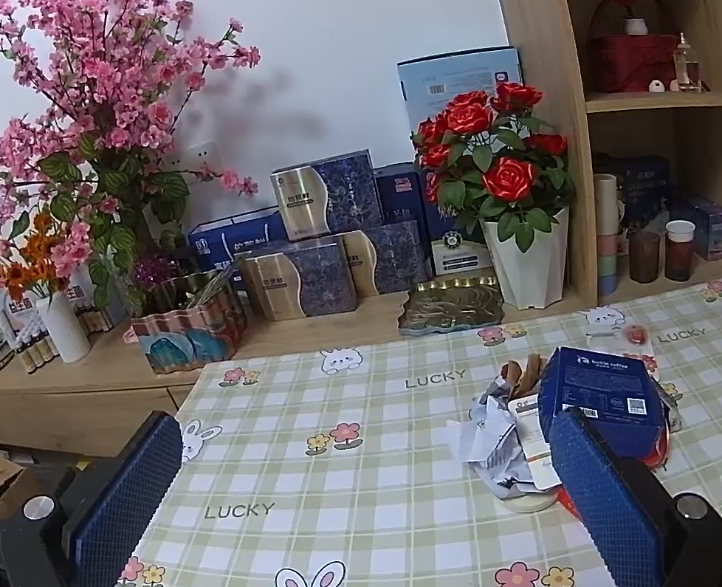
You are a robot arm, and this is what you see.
> Camera-to-point at (663, 433) range? Give it in mm. Leave out the unit.
385
> Depth reading at the point at (272, 354)? Give it in mm. Leave out the unit.
914
> Tell me which of the point at (216, 158) and the point at (439, 501) sits nearer to the lens.
point at (439, 501)
> Can you tell how far the point at (259, 131) is from the camera? Give it in mm. Leave out the unit.
1063
> Which has the lower depth value, the point at (461, 355) or the point at (499, 472)?
point at (499, 472)
